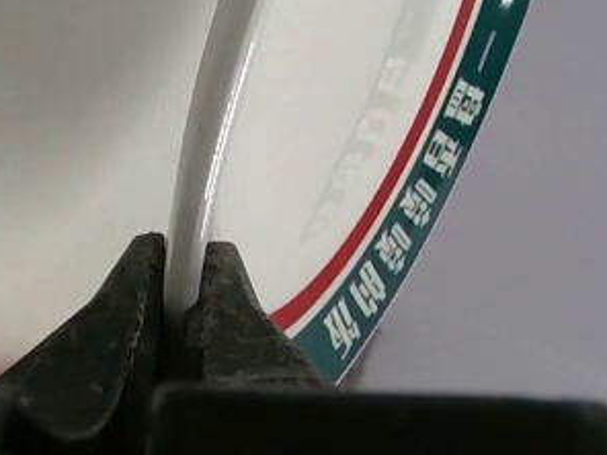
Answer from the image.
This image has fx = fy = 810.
<question>camera to pixel x=370, y=11 distance pls
(Unit: cm) Format: JSON</question>
<answer>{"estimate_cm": 18.9}</answer>
<question>What is the depth value of pixel x=448, y=144? (Unit: cm) Format: JSON</question>
<answer>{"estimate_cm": 26.2}</answer>
<question>Is pixel x=583, y=261 nearer than 29 cm to the camera or not? Format: JSON</question>
<answer>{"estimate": false}</answer>
<question>Can you tell me which is farther away, pixel x=562, y=46 or pixel x=417, y=162? Format: JSON</question>
<answer>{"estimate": "pixel x=562, y=46"}</answer>
